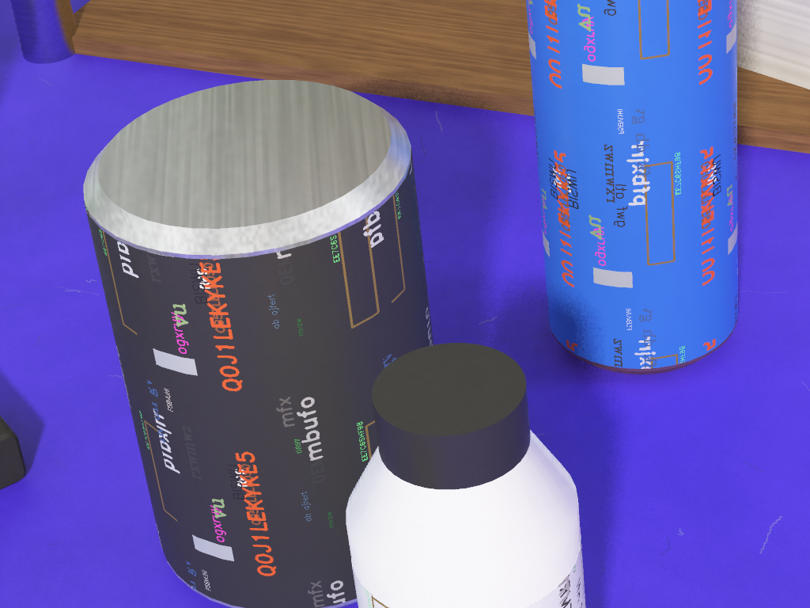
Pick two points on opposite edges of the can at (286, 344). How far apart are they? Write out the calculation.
True size ~ 7.2 cm
Endpoints: (120, 363), (431, 329)
Size in the image = sqrt((431 - 120)**2 + (363 - 329)**2) = 313 px
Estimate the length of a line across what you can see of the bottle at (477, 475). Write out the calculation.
True size ~ 4.2 cm
Endpoints: (361, 475), (569, 475)
Size in the image = 569 - 361 = 208 px
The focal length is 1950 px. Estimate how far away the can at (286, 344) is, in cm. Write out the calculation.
Depth = focal length * true size / size in the image = 1950 * 7.2 / 313 = 44.9 cm
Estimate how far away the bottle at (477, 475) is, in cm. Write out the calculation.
Depth = focal length * true size / size in the image = 1950 * 4.2 / 208 = 39.4 cm
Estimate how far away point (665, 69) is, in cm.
47.8
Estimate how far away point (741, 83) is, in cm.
65.1
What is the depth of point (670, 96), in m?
0.483
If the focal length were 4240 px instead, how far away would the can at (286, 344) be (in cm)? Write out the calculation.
Depth = focal length * true size / size in the image = 4240 * 7.2 / 313 = 97.5 cm
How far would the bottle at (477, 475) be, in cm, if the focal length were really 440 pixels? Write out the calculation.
Depth = focal length * true size / size in the image = 440 * 4.2 / 208 = 8.9 cm
